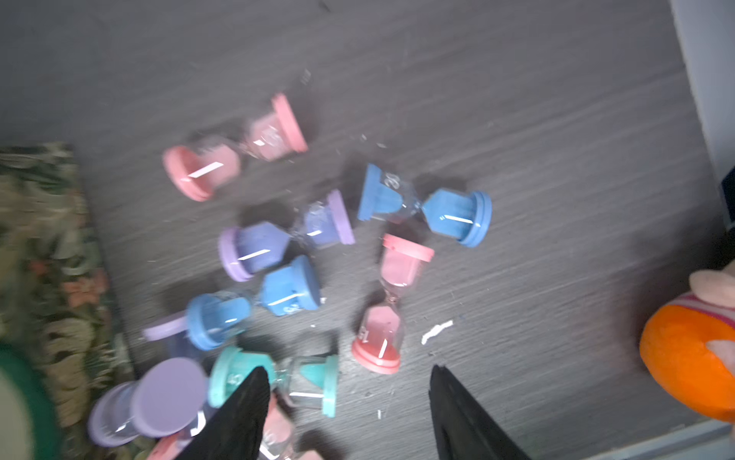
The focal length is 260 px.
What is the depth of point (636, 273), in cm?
23.5
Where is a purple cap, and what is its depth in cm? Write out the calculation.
Location: (169, 396)
Edge pixels: (146, 373), (190, 421)
Size in the image = √((190 − 146)² + (421 − 373)²) = 65 px
Real size ≈ 4.3 cm
Depth = focal length × real size ÷ size in the image = 260 × 4.3 ÷ 65 = 17.2 cm
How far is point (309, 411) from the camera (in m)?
0.24
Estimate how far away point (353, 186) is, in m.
0.24
